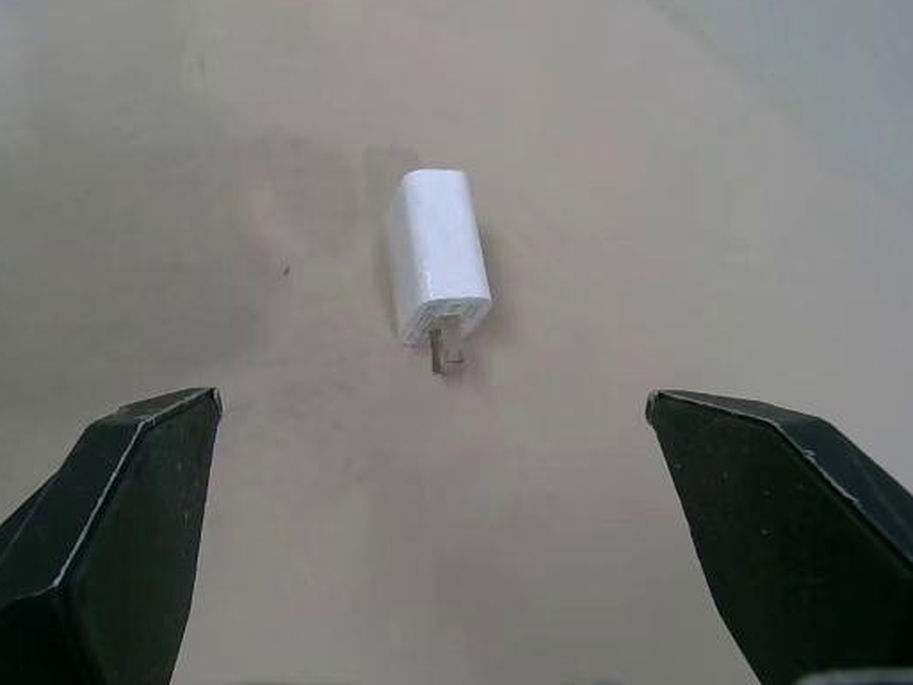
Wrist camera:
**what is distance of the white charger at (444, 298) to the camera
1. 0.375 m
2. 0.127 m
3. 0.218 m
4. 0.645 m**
3

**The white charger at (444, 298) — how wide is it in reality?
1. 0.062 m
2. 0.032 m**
2

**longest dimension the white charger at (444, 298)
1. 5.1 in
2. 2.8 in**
2

